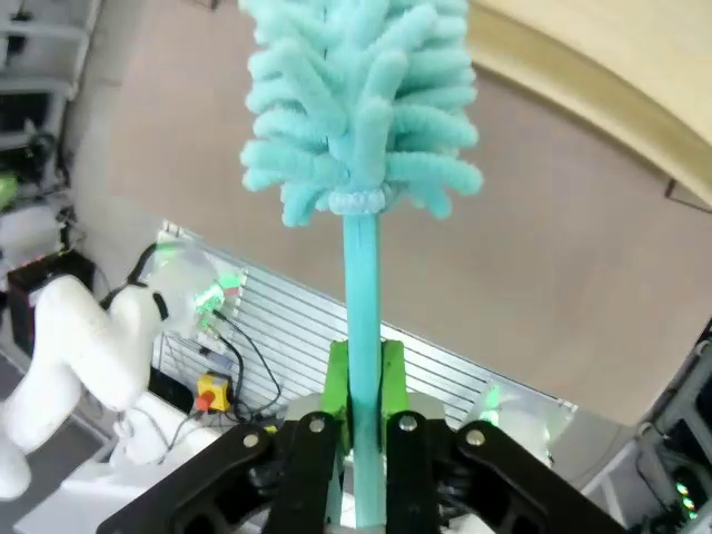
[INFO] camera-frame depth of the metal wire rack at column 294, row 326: 88 cm
